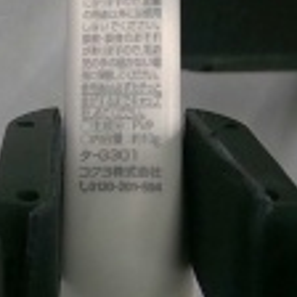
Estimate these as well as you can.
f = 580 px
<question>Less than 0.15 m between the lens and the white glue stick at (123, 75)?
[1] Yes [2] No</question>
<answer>[1]</answer>
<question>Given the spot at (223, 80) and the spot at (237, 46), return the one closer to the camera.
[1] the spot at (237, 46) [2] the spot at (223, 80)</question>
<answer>[1]</answer>
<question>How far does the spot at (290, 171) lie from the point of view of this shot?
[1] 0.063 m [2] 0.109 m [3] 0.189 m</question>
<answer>[3]</answer>
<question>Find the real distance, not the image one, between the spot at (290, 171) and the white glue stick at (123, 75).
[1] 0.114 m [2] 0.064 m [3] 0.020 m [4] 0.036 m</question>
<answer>[1]</answer>
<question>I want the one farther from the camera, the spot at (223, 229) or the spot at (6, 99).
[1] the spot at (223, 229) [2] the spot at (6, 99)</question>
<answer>[2]</answer>
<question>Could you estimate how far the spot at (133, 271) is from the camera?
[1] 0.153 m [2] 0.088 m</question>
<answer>[2]</answer>
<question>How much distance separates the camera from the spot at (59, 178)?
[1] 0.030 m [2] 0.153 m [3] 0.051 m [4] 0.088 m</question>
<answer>[4]</answer>
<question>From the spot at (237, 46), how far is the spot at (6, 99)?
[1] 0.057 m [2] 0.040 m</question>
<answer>[1]</answer>
